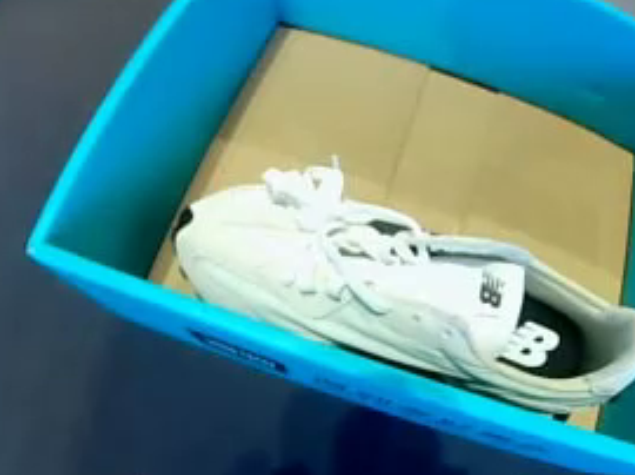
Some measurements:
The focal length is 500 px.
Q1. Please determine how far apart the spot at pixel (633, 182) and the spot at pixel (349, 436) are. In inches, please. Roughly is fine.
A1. 13 inches

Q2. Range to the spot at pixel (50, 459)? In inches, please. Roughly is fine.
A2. 12 inches

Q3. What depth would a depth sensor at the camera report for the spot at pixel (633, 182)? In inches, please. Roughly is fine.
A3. 15 inches

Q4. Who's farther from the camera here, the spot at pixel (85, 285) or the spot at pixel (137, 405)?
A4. The spot at pixel (137, 405)

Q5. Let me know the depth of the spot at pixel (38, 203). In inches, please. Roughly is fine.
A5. 15 inches

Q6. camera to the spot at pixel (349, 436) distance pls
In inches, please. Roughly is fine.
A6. 12 inches

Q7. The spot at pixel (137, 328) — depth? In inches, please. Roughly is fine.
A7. 13 inches

